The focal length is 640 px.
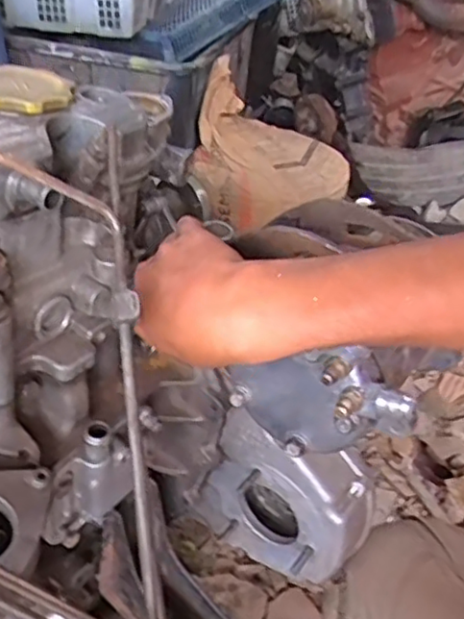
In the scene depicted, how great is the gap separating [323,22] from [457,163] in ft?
1.42

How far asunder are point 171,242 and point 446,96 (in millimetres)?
1291

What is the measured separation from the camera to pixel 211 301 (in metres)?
0.36

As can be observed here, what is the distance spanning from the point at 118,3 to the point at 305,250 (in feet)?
2.92

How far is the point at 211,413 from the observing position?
574 millimetres

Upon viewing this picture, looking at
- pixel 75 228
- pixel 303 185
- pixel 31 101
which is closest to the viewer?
pixel 31 101

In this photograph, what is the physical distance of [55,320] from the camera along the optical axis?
1.564ft

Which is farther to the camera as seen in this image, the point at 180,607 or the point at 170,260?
the point at 180,607

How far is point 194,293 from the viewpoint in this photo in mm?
373

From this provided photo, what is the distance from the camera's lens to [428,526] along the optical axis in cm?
65.3

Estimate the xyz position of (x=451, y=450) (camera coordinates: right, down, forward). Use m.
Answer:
(0.345, 0.221, 1.027)

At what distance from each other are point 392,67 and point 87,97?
1.07 meters

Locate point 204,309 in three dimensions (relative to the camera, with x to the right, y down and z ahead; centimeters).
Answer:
(-1.6, -0.1, 36.6)

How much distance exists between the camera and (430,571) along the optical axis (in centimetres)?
59.3

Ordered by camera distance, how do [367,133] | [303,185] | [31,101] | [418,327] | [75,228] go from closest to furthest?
[418,327]
[31,101]
[75,228]
[303,185]
[367,133]

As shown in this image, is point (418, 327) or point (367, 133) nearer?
point (418, 327)

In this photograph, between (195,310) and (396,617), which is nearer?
(195,310)

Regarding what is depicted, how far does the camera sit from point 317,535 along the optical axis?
1.925 feet

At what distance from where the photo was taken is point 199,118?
1.22 m

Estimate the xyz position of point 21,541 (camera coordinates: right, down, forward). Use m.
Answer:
(-0.133, 0.146, 0.415)

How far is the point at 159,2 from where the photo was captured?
1354mm

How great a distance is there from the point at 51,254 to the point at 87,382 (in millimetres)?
101

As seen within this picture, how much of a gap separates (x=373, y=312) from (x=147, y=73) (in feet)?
2.99
